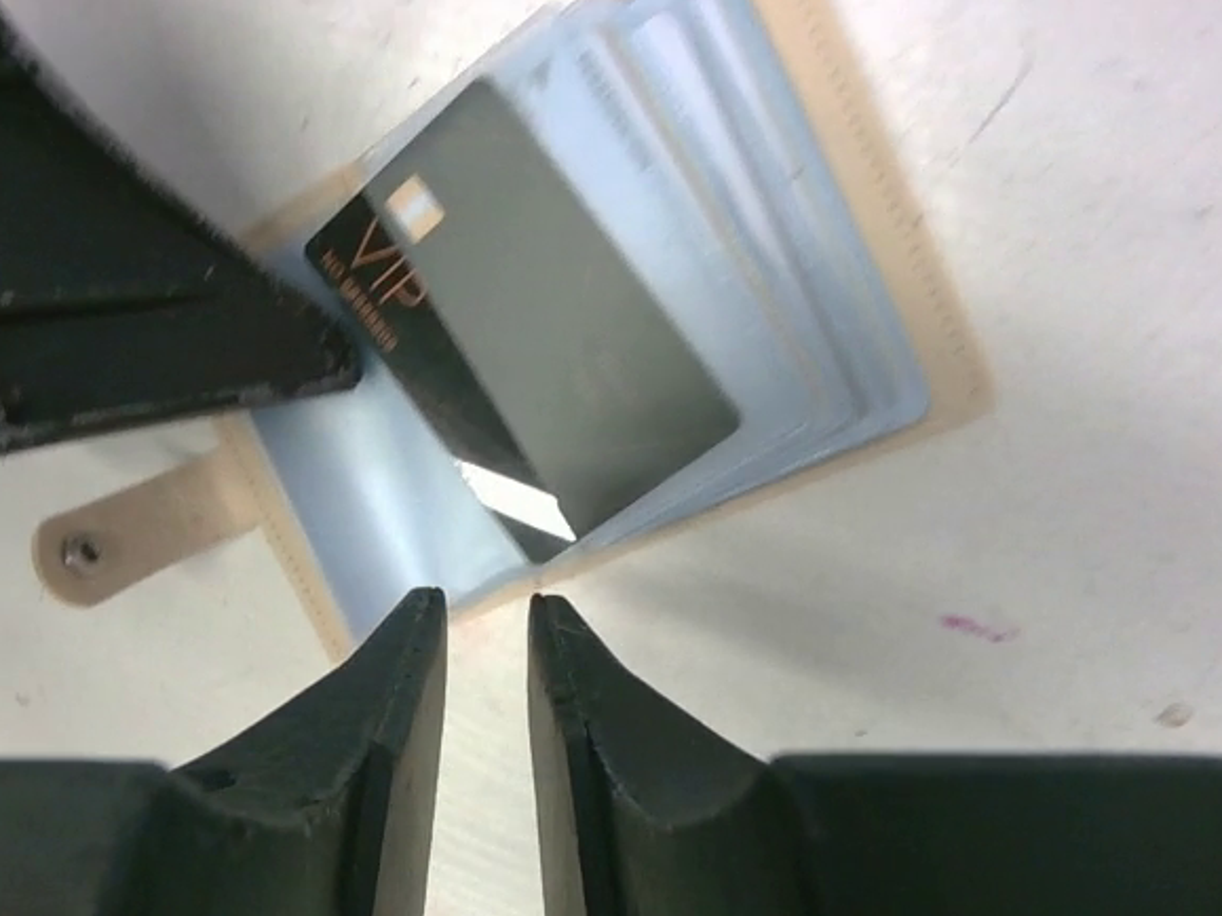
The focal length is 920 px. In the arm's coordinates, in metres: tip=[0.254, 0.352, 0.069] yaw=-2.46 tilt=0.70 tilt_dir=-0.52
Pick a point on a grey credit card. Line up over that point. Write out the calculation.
Grey credit card: pixel (611, 404)
Where the gripper would land: (555, 533)
Gap right in the picture ≈ 0.011 m
Gap up in the picture ≈ 0.029 m
Picture right, in the arm's axes = (cos(yaw), sin(yaw)) = (cos(-2.46), sin(-2.46)) = (-0.777, -0.630)
Picture up, in the arm's axes = (-sin(yaw), cos(yaw)) = (0.630, -0.777)
Move = gap right × picture right + gap up × picture up = 0.011 × (-0.777, -0.630) + 0.029 × (0.630, -0.777) = (0.010, -0.029) m
Goal = tip + move = (0.254, 0.352) + (0.010, -0.029) = (0.264, 0.323) m
Length of the move = √(0.010² + (-0.029)²) = 0.031 m
Lined up to begin with (within 0.02 m)? 0.031 ≥ 0.02, so no
